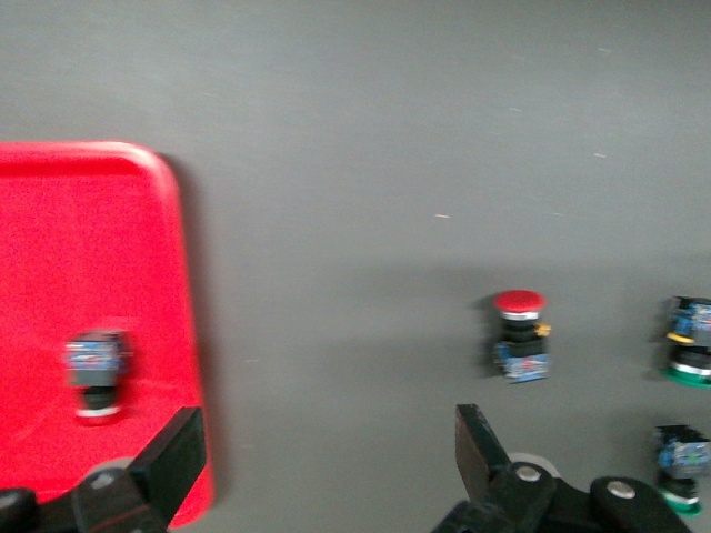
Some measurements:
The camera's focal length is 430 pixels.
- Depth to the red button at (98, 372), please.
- 0.341m
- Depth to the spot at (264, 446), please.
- 0.400m
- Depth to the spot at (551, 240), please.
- 0.373m
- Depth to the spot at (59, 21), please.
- 0.315m
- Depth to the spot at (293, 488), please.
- 0.411m
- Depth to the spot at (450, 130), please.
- 0.348m
